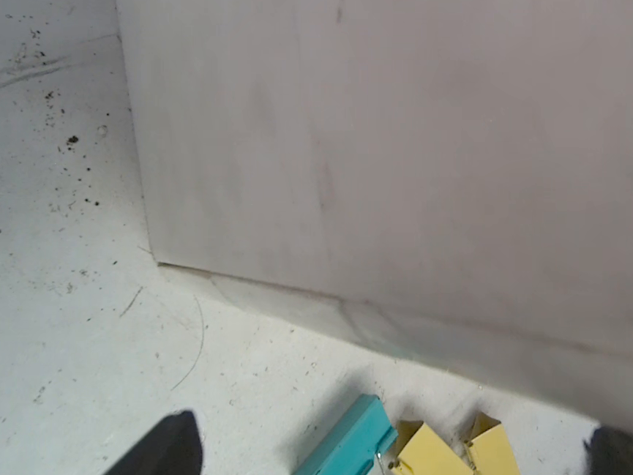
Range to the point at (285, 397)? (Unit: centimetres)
In camera coordinates, the point at (285, 397) has a depth of 25.8 centimetres.
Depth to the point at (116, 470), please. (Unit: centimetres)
In this image, the depth of the point at (116, 470) is roughly 9.0 centimetres.
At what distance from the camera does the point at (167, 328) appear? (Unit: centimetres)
Along the camera's viewing axis, the point at (167, 328) is 23.2 centimetres out.
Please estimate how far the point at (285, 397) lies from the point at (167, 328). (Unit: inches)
Measured point to point, the point at (285, 397) and the point at (167, 328) are 2.6 inches apart.
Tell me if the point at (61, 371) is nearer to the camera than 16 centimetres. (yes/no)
No.
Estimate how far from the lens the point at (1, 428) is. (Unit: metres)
From the viewpoint of this photo, the point at (1, 428) is 0.209 metres away.
